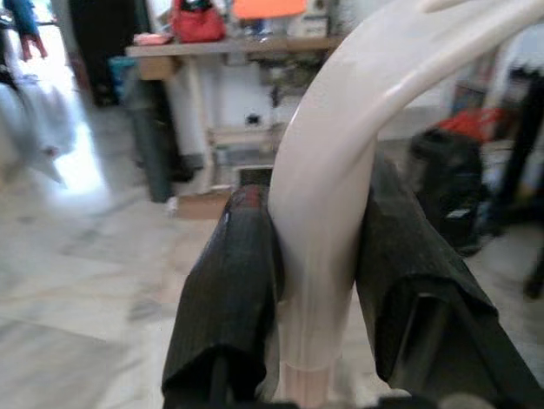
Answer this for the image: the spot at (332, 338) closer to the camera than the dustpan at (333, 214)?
Nope
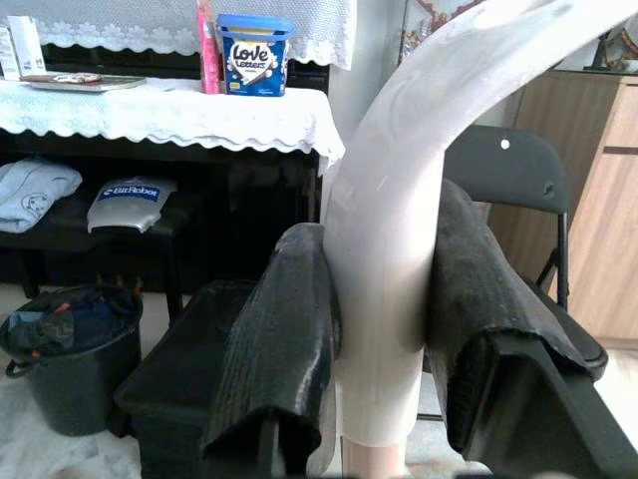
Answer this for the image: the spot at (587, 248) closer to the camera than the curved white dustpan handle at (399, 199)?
Nope
